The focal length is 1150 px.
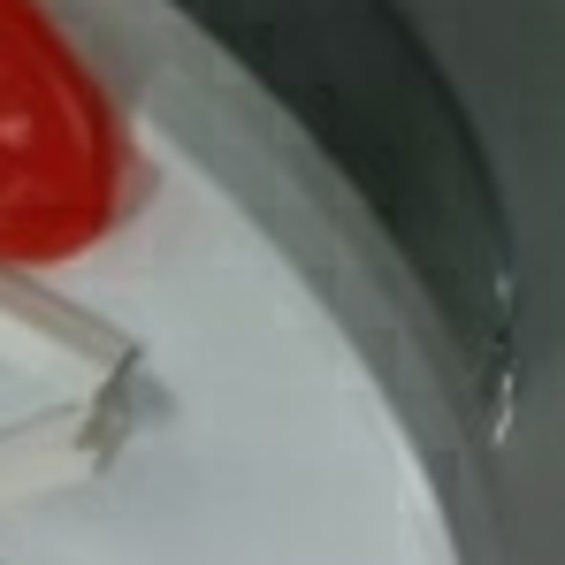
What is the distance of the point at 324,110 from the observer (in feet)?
0.81

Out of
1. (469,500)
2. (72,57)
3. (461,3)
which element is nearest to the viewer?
(72,57)

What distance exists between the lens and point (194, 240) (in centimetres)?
16.9

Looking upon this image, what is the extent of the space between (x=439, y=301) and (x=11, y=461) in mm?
107

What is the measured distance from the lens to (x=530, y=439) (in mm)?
281

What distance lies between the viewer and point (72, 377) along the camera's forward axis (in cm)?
18.4

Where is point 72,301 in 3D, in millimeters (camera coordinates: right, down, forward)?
(-34, 3, 186)

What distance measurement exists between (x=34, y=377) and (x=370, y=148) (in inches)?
3.66

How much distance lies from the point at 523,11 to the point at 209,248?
0.09 metres

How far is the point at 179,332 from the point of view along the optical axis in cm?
18.2

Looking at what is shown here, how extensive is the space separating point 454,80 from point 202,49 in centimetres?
9.2

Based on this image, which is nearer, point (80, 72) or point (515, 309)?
point (80, 72)

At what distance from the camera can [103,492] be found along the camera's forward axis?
212mm

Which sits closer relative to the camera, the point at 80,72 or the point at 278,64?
the point at 80,72

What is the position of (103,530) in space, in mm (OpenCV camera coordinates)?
(-34, 47, 219)

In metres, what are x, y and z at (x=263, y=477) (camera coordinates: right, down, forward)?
(-0.003, 0.033, 0.194)

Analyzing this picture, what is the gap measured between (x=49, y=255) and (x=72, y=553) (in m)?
0.08

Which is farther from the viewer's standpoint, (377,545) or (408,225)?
(408,225)

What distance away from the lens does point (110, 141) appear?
152mm

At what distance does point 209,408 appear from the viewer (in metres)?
0.19

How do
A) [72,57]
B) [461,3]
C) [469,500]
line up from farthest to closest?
1. [461,3]
2. [469,500]
3. [72,57]

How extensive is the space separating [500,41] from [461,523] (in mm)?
101

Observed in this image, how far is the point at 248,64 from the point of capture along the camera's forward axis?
249 millimetres
